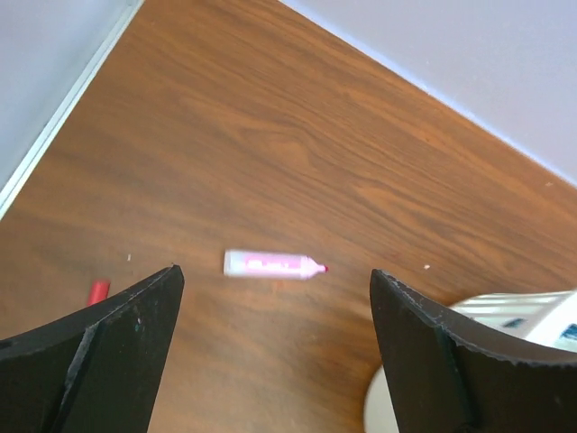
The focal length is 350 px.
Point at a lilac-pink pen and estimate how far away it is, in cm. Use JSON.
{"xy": [241, 263], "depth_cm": 32.0}
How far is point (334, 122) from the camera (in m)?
0.390
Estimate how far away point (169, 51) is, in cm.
34.5
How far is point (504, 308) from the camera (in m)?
0.290
